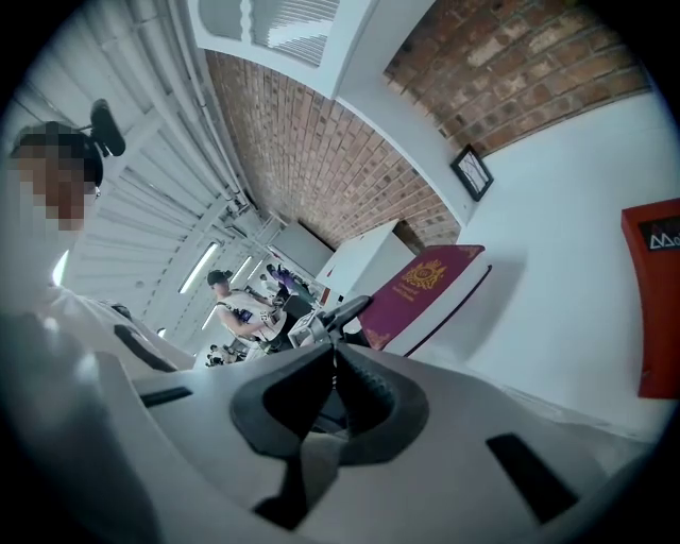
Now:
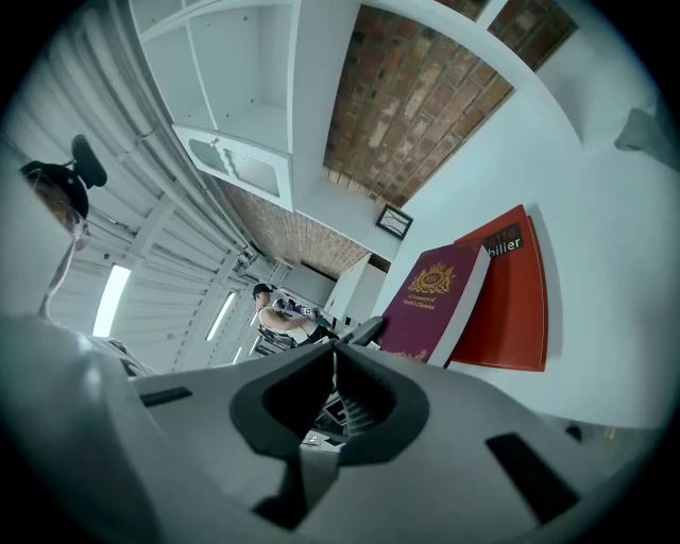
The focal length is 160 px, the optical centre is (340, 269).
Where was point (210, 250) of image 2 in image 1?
[196, 189]
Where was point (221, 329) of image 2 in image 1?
[198, 283]
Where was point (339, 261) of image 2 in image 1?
[346, 226]
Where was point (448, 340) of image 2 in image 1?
moved
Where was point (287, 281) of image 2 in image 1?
[278, 240]
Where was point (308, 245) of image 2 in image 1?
[313, 199]
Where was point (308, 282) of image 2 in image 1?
[302, 245]
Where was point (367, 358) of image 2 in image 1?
on the gripper
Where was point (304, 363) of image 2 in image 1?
on the gripper
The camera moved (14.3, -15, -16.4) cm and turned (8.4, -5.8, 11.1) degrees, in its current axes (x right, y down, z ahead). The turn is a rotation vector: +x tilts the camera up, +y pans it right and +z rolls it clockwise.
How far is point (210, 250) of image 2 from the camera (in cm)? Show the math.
Match in image 1: (196, 189)
Lens distortion: too large to triangulate
Depth by eye ≈ 237.1 cm
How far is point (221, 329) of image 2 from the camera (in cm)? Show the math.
Match in image 1: (198, 283)
Lens distortion: too large to triangulate
Depth by eye ≈ 348.4 cm
